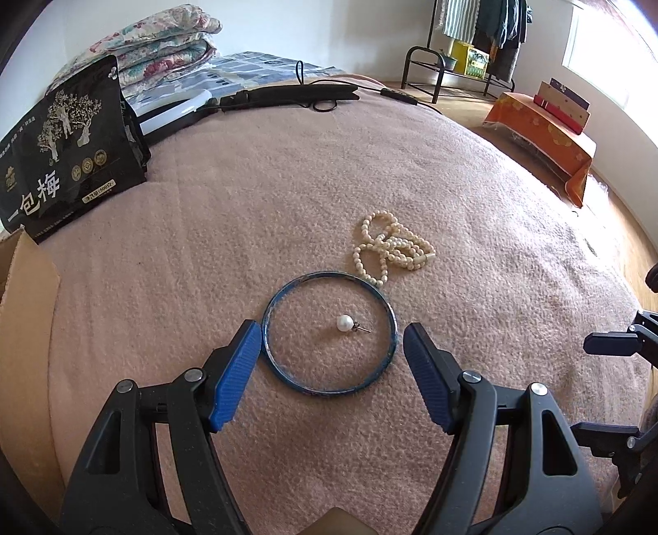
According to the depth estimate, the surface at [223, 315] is 0.129 metres from the camera.
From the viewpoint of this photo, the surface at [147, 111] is 0.350 metres away.
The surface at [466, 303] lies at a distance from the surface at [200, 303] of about 0.160 metres.
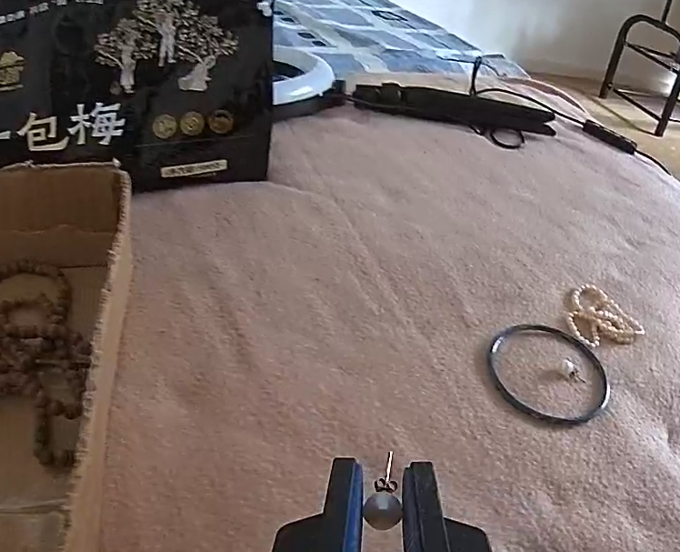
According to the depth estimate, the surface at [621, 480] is 0.231 metres from the camera.
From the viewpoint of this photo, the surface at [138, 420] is 0.234 metres away.
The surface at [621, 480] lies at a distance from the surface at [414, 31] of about 0.905 metres.
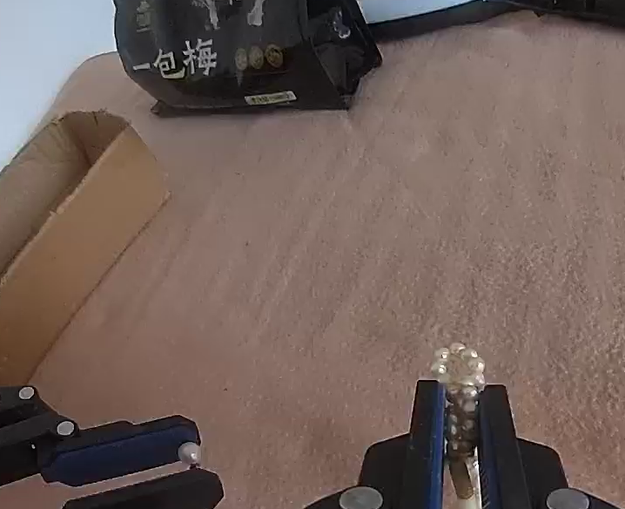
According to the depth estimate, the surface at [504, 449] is 0.090 metres from the camera.
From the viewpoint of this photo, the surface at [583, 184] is 0.236 metres away.
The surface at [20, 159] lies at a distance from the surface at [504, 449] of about 0.478 metres.
